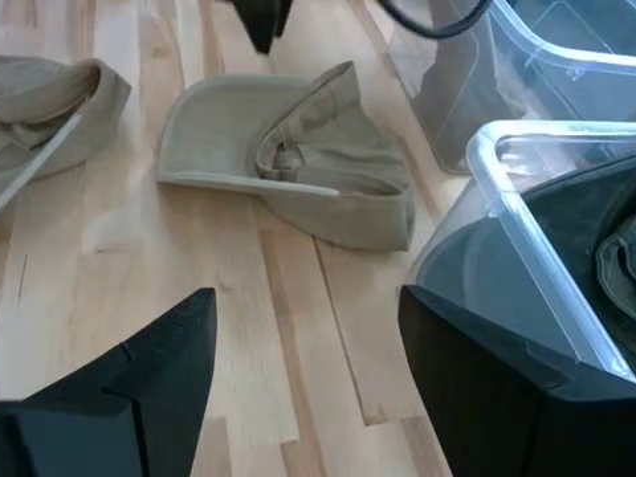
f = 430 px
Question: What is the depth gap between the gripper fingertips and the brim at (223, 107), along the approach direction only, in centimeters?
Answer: 31 cm

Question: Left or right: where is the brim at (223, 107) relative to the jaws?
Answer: left

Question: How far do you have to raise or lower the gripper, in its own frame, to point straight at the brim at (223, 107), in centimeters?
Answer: up 3 cm

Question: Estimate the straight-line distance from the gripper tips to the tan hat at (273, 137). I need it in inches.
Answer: 12 in

